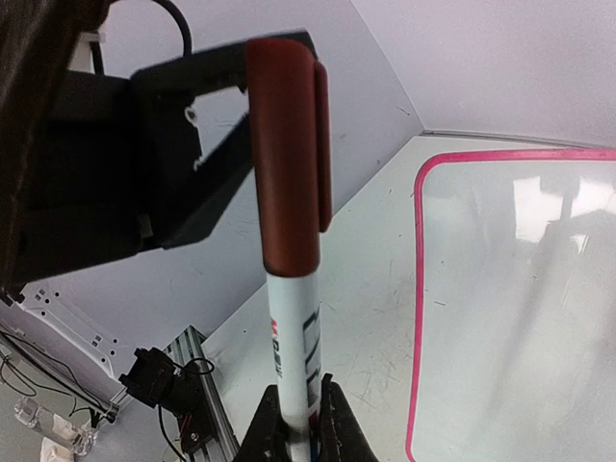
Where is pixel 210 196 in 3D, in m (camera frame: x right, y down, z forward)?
(-0.025, -0.010, 0.091)

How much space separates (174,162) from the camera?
0.104 m

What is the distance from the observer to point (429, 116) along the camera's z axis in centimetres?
76.4

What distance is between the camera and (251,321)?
0.626 metres

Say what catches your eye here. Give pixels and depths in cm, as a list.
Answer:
- white marker (294,328): 6.3 cm

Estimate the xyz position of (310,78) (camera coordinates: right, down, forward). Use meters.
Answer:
(0.002, -0.025, 0.051)

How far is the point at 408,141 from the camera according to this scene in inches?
30.87

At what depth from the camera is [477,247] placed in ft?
0.581

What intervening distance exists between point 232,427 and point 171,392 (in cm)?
11.4

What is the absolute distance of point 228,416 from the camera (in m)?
0.472

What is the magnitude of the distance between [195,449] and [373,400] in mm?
297

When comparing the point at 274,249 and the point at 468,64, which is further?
the point at 468,64

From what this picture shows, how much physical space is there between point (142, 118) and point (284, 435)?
0.360 ft

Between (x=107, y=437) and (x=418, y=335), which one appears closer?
(x=418, y=335)

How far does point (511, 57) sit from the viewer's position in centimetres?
44.4

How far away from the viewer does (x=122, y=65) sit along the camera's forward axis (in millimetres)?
500

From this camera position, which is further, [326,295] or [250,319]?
[250,319]

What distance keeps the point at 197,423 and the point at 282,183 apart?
0.548 meters
